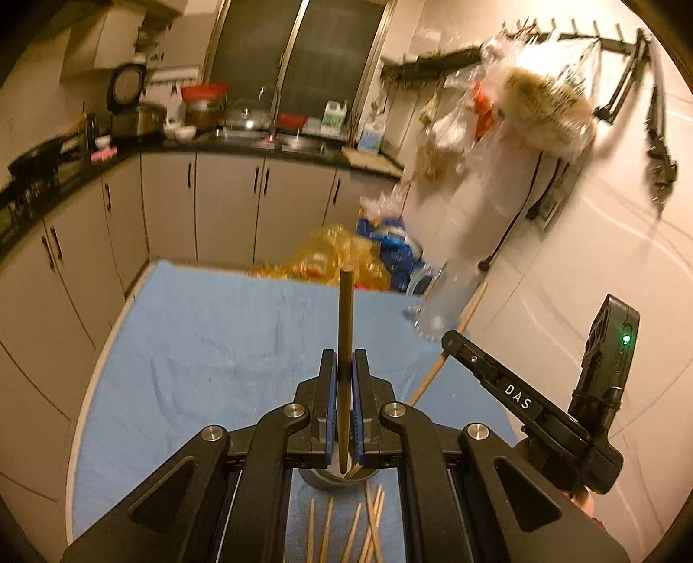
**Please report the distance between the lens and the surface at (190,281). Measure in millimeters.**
I'd estimate 464 millimeters.

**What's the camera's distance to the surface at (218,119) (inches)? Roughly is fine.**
I'd estimate 53 inches.

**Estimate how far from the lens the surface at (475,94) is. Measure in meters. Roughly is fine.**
Roughly 0.54 meters.

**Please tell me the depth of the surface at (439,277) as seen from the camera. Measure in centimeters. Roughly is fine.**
It's roughly 45 centimeters from the lens.

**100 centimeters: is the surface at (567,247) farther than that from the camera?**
No

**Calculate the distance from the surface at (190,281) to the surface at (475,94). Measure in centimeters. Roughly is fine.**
Looks like 88 centimeters.

